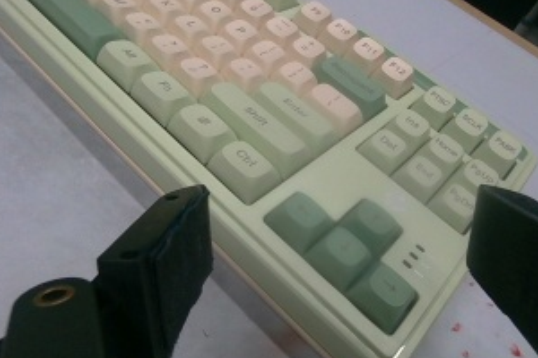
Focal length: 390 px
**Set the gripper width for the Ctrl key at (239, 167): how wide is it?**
~0.023 metres

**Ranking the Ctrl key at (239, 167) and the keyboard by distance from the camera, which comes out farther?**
The keyboard

